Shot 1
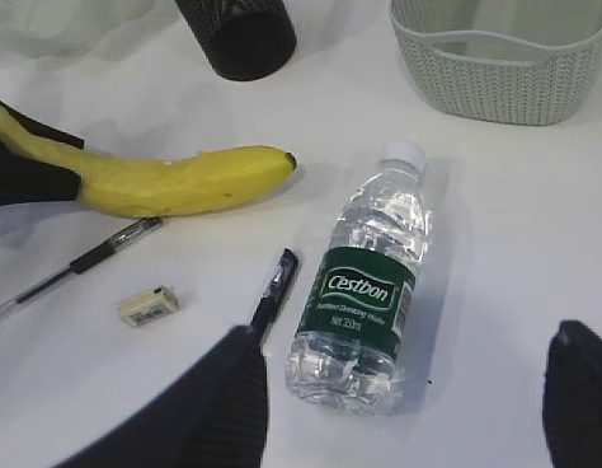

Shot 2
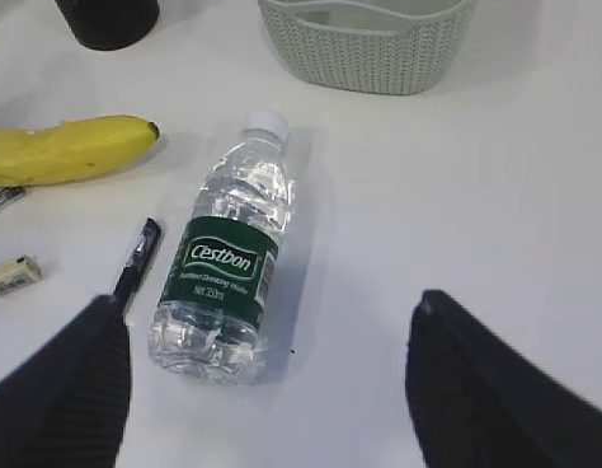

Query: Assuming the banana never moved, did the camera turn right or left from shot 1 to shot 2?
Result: Right.
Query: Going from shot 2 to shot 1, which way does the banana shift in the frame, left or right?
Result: Right.
